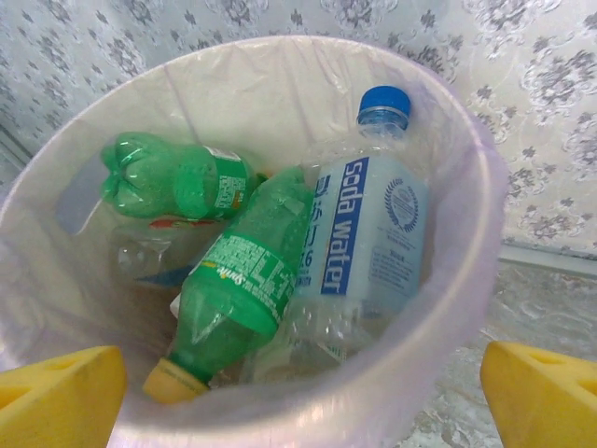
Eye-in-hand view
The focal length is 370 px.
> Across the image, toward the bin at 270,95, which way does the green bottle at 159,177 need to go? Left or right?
Right
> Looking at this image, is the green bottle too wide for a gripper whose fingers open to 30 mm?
Yes
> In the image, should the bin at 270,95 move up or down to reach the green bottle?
Down
